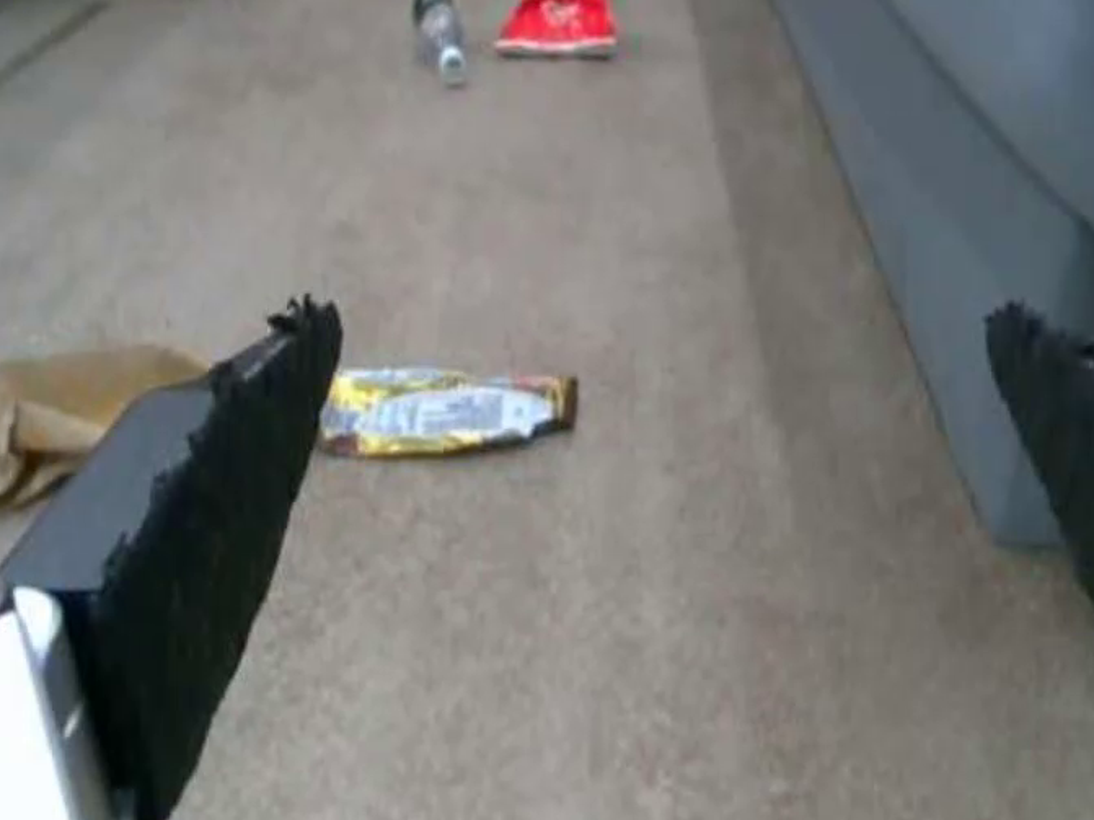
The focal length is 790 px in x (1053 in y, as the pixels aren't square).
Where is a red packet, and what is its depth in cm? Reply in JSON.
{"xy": [560, 17], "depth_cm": 106.0}
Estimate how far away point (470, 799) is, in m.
0.39
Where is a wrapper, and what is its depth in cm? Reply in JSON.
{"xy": [445, 413], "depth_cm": 56.7}
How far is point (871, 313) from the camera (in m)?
0.65
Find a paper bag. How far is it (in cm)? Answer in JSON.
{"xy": [61, 413], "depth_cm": 52.2}
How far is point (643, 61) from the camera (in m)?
1.05
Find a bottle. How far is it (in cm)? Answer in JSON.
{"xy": [439, 31], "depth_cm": 101.6}
